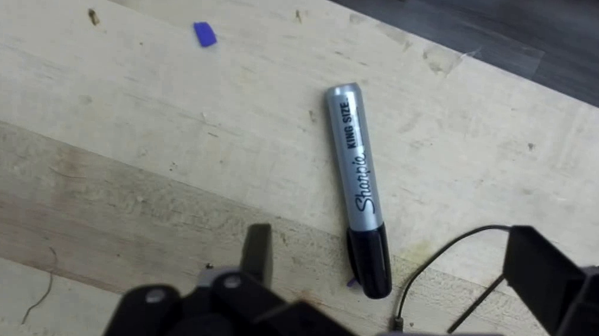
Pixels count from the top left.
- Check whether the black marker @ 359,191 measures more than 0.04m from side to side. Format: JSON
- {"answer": false}
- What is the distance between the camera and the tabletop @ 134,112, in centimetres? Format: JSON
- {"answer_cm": 27.1}
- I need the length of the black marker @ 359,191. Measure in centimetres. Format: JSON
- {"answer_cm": 13.8}
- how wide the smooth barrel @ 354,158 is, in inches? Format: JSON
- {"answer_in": 0.8}
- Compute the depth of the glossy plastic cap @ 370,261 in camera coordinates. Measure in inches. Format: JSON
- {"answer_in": 10.9}
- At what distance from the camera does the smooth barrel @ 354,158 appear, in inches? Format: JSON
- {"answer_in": 10.2}
